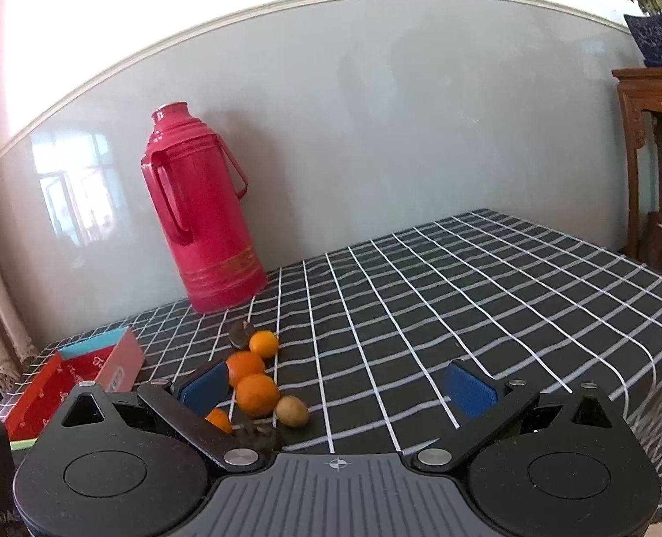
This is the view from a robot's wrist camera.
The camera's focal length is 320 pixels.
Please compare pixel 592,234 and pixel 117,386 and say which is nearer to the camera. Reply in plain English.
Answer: Pretty sure it's pixel 117,386.
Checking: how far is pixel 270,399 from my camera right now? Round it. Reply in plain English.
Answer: Depth: 10 inches.
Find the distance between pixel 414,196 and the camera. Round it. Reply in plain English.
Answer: The camera is 26 inches from pixel 414,196.
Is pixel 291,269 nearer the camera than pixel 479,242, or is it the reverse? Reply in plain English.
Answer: Looks like pixel 479,242.
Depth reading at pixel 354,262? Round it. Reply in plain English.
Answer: 22 inches from the camera.
